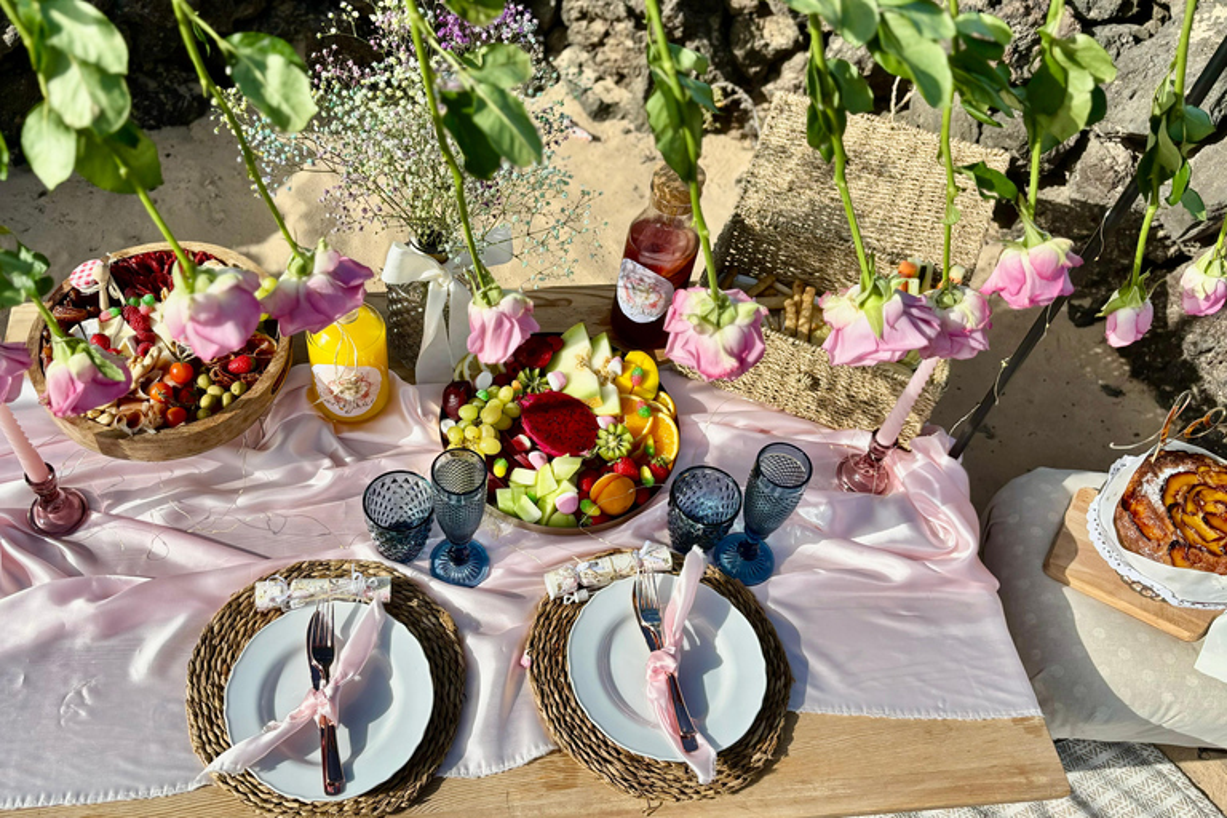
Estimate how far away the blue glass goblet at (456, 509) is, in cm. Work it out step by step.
Edges: (460, 447), (460, 586)
Physical span: about 23.6 cm
Span in pixels = 586 - 447 = 139 px
Focal length: about 790 px
Distance = focal length * physical span / span in pixels = 790 * 23.6 / 139 = 134.1 cm
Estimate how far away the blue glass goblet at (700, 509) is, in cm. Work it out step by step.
Edges: (706, 465), (706, 553)
Physical span: about 15.8 cm
Span in pixels = 553 - 465 = 88 px
Distance = focal length * physical span / span in pixels = 790 * 15.8 / 88 = 141.8 cm
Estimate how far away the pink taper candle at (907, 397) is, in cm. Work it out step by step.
Edges: (936, 357), (880, 446)
Physical span: about 20.5 cm
Span in pixels = sqrt((936 - 880)^2 + (446 - 357)^2) = 105 px
Distance = focal length * physical span / span in pixels = 790 * 20.5 / 105 = 154.2 cm
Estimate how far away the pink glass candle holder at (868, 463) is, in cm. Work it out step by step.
Edges: (874, 432), (874, 495)
Physical span: about 13.6 cm
Span in pixels = 495 - 432 = 63 px
Distance = focal length * physical span / span in pixels = 790 * 13.6 / 63 = 170.5 cm
